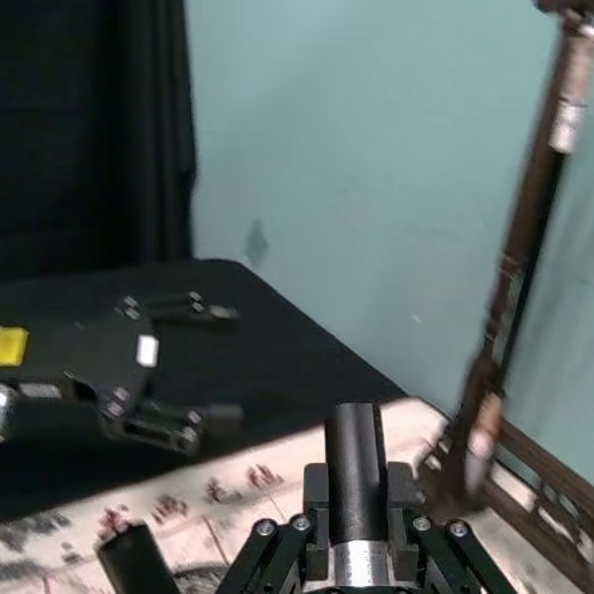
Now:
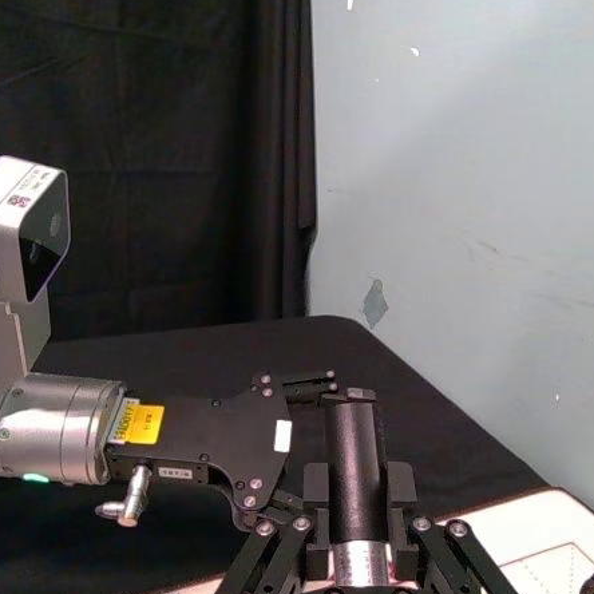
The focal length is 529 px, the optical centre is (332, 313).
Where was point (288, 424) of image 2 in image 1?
[152, 340]
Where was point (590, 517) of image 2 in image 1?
[440, 418]
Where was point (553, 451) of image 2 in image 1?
[411, 366]
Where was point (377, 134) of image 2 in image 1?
[251, 73]
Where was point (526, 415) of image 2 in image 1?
[389, 336]
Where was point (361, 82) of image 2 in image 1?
[234, 18]
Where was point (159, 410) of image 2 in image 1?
[22, 334]
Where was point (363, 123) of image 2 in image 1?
[237, 61]
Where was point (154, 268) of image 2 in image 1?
[22, 213]
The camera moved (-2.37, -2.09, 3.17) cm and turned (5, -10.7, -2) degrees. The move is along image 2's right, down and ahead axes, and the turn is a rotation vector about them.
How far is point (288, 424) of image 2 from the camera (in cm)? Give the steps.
In image 1: (152, 340)
Lens distortion: small
With the camera's turn undone = (152, 340) rotated by (-5, 10.7, 2) degrees = (254, 380)
Parallax in y = 380 - 424 = -44 px
Pixels from centre = 380 - 313 = 67 px
Depth = (focal length × move down - pixels from centre × move ahead) / parallax = (529 × (-2.09) - 67 × 3.17) / (-44) = (-1105.61 - 212.39) / (-44) = -1318 / (-44) = 30.0 cm
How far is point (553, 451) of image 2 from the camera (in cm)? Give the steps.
In image 1: (411, 366)
Lens distortion: small
With the camera's turn undone = (411, 366) rotated by (-5, 10.7, 2) degrees = (515, 422)
Parallax in x = 515 - 553 = -38 px
Pixels from centre = 515 - 332 = 183 px
Depth = (focal length × move right - pixels from centre × move ahead) / parallax = (529 × (-2.37) - 183 × 3.17) / (-38) = (-1253.73 - 580.11) / (-38) = -1833.84 / (-38) = 48.3 cm
